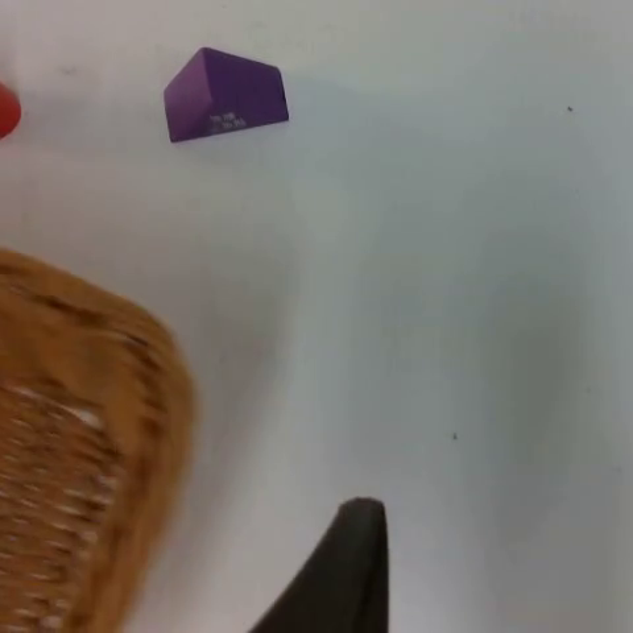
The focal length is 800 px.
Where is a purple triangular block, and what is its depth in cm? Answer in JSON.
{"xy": [226, 92], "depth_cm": 37.0}
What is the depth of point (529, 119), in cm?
39.2
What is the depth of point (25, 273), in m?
0.321
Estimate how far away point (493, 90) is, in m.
0.396
